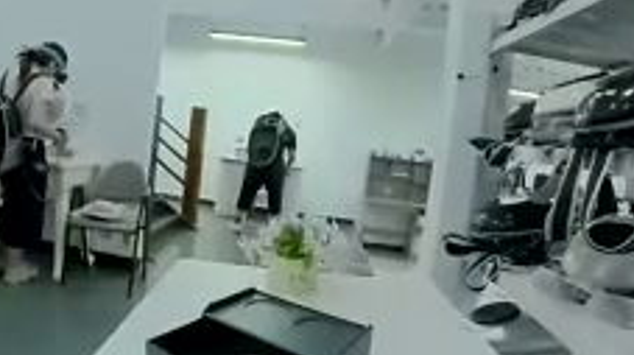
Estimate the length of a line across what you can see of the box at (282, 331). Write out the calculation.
Actual size: about 31.4 cm
Edges: (171, 331), (370, 331)
Size in pixels = 370 - 171 = 199 px
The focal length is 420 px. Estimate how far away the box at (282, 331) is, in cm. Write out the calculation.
Depth = focal length * actual size / size in pixels = 420 * 31.4 / 199 = 66.3 cm
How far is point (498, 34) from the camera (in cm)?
153.2
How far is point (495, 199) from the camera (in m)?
1.585
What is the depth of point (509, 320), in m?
1.334
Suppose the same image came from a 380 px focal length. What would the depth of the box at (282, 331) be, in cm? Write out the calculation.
Depth = focal length * actual size / size in pixels = 380 * 31.4 / 199 = 60.0 cm
